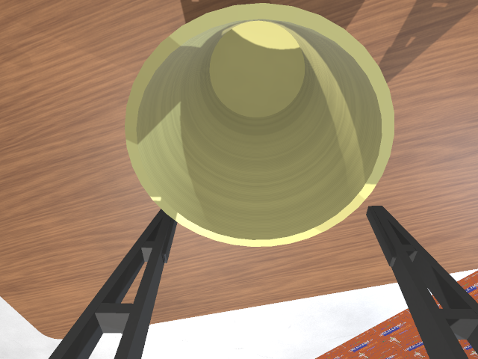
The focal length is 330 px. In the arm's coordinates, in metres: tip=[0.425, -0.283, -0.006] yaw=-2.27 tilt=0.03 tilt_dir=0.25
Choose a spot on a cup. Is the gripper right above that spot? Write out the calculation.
Cup: at (259, 125)
Going straight down, the gripper lands at: (268, 141)
Error right in the image ≈ -0.005 m
Error up in the image ≈ 0.014 m
Image right, in the arm's axes = (cos(yaw), sin(yaw)) = (cos(-2.27), sin(-2.27)) = (-0.644, -0.765)
Image up, in the arm's axes = (-sin(yaw), cos(yaw)) = (0.765, -0.644)
Move = error right * image right + error up * image up = -0.005 * (-0.644, -0.765) + 0.014 * (0.765, -0.644) = (0.014, -0.005) m
New position = tip + move = (0.425, -0.283) + (0.014, -0.005) = (0.439, -0.288) m
Distance to move = sqrt(0.014^2 + (-0.005)^2) = 0.015 m
Lined up (within 0.02 m)? 0.015 < 0.02, so yes
